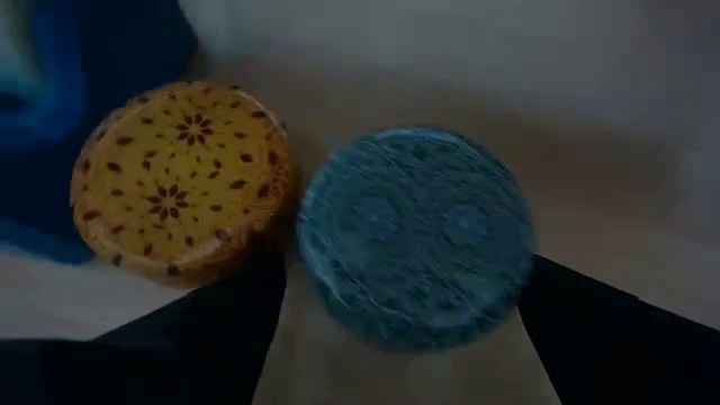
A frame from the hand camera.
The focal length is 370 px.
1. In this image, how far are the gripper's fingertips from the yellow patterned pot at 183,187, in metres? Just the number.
0.065
